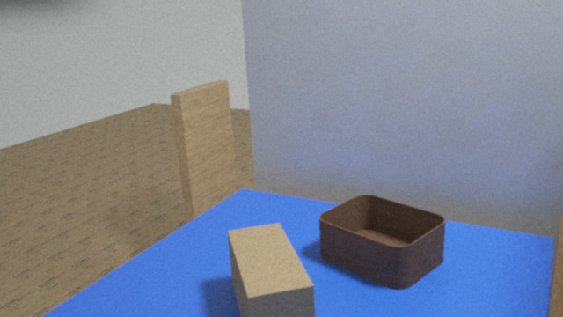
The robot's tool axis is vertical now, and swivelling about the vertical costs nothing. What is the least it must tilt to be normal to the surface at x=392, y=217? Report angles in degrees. approximately 90 deg
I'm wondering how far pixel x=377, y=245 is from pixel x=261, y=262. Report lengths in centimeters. approximately 20.6 cm
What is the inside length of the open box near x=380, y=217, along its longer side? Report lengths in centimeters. approximately 18.6 cm
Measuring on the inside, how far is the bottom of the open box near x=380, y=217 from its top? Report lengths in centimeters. approximately 7.6 cm
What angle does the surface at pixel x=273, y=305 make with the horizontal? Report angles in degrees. approximately 90 deg
